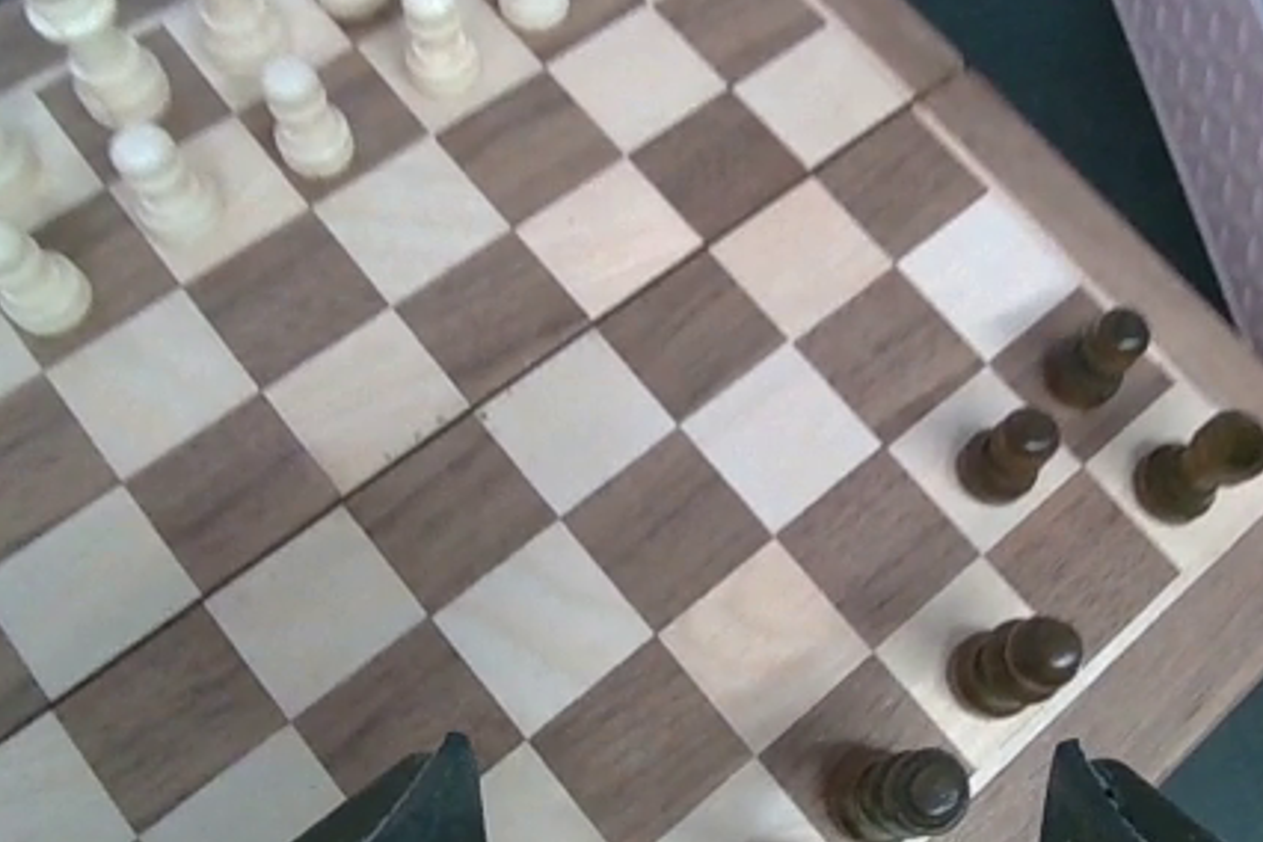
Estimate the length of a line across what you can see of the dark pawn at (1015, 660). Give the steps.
Physical span ≈ 1.5 cm
Edges: (1002, 624), (1032, 705)
Span in the image = sqrt((1032 - 1002)^2 + (705 - 624)^2) = 86 px
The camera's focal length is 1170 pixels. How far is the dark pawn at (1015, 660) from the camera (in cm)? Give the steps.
Distance from the camera = focal length * physical span / span in the image = 1170 * 1.5 / 86 = 20.4 cm
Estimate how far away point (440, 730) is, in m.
0.213
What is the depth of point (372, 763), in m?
0.210
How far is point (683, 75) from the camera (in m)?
0.268
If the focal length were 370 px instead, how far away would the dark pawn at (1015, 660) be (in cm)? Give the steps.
Distance from the camera = focal length * physical span / span in the image = 370 * 1.5 / 86 = 6.5 cm
